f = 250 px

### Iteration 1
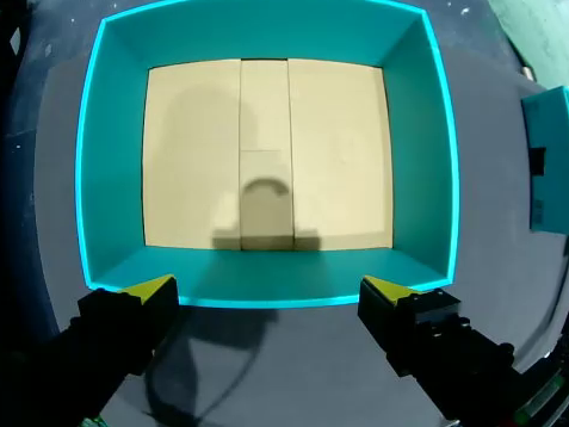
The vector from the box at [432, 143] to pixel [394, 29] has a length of 146 mm.
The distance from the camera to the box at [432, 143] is 229 mm.

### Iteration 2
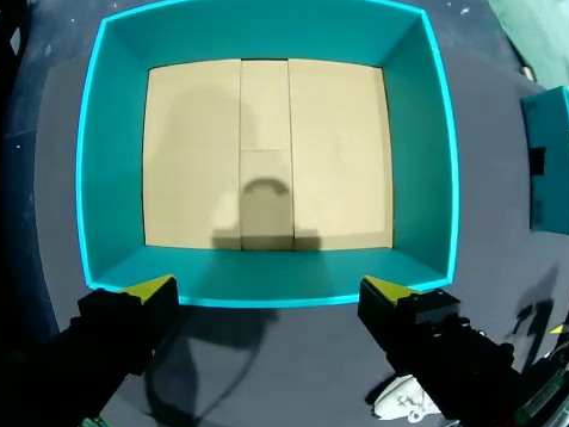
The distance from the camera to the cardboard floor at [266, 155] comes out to 322 mm.
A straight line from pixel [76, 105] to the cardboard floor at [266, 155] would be 353 mm long.
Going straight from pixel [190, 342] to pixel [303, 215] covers 272 mm.
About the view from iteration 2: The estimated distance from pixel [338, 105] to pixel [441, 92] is 154 mm.
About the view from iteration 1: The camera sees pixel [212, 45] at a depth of 262 mm.
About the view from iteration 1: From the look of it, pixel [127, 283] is 205 mm from the camera.
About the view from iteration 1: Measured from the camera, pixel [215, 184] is 321 mm away.
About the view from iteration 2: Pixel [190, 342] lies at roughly 348 mm from the camera.
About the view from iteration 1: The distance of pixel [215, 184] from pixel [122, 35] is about 235 mm.
